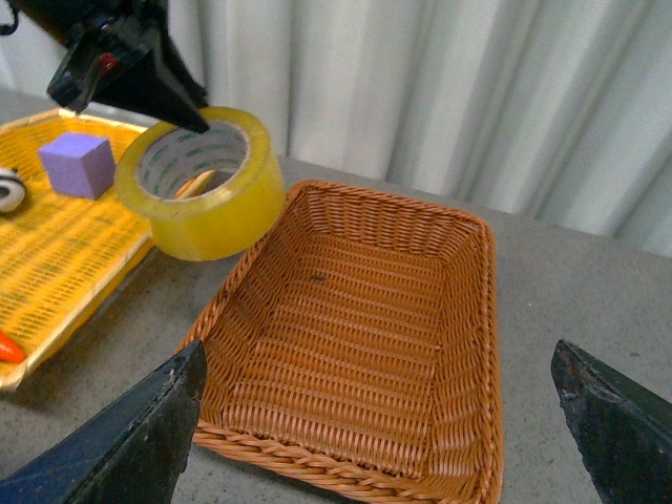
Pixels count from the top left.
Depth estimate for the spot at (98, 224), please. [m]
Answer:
0.501 m
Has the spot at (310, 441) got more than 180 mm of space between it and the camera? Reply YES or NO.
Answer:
YES
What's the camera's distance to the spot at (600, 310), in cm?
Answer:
49.7 cm
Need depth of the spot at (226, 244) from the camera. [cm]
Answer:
28.5 cm
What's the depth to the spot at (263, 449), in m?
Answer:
0.277 m
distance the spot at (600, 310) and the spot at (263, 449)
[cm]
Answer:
43.1 cm
